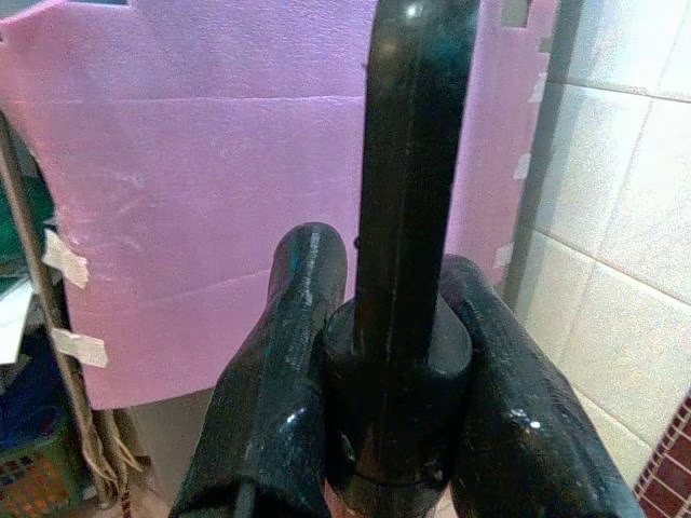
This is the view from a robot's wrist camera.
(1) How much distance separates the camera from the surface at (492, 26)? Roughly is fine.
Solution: 0.44 metres
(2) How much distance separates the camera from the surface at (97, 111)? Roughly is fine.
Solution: 0.32 metres
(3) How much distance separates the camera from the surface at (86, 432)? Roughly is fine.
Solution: 0.67 metres
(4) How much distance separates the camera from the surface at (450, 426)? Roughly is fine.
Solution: 0.06 metres
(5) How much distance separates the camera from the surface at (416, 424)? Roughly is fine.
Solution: 0.06 metres
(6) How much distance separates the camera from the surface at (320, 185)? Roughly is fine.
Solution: 0.43 metres
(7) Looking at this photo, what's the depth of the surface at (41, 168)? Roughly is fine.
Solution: 0.33 metres
